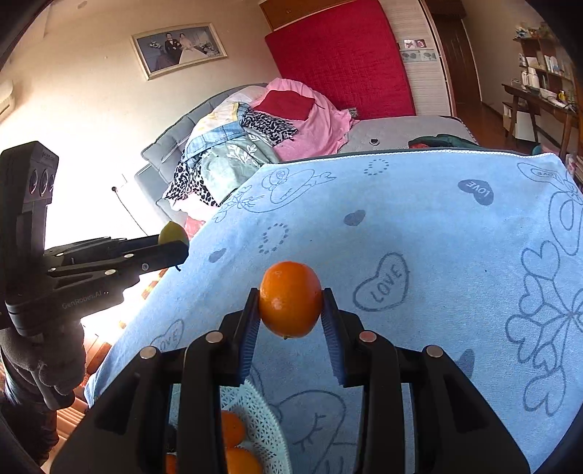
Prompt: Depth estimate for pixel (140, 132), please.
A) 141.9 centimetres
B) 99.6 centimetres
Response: A

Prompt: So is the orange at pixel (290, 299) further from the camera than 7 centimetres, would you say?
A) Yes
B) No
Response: A

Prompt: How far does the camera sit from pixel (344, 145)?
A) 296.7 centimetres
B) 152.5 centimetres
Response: B

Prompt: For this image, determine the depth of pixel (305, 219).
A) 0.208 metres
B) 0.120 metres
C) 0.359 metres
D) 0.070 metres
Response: C

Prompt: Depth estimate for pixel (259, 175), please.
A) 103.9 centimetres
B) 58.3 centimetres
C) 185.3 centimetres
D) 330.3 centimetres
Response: B

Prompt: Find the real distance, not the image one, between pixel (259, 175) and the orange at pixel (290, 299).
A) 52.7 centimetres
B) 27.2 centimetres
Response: A

